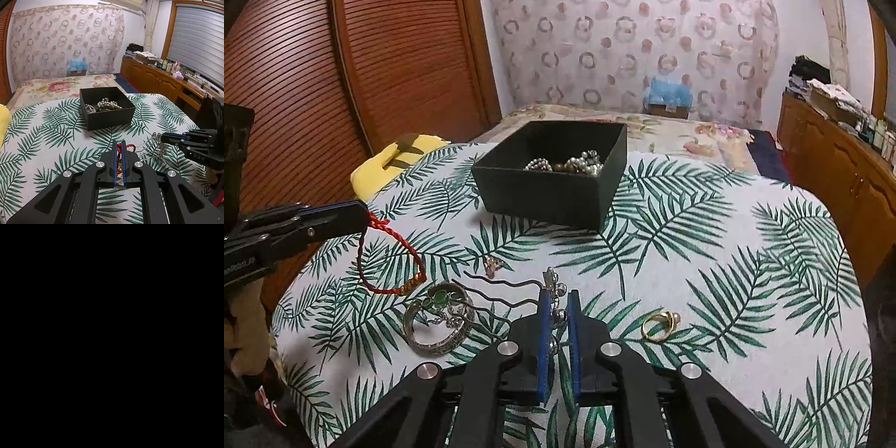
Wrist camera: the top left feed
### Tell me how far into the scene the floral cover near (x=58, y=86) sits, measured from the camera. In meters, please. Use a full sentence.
The camera is separated from the floral cover near (x=58, y=86) by 1.084 meters.

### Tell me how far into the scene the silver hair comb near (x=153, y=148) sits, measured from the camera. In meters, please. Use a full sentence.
The camera is separated from the silver hair comb near (x=153, y=148) by 0.242 meters.

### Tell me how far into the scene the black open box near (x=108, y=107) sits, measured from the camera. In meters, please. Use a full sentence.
The camera is separated from the black open box near (x=108, y=107) by 0.333 meters.

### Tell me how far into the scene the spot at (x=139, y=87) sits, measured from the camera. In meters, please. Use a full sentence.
The camera is separated from the spot at (x=139, y=87) by 1.890 meters.

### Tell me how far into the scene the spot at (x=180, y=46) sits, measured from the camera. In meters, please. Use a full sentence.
The camera is separated from the spot at (x=180, y=46) by 1.336 meters.

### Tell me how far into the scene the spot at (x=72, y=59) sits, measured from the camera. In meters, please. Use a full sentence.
The camera is separated from the spot at (x=72, y=59) by 1.799 meters.

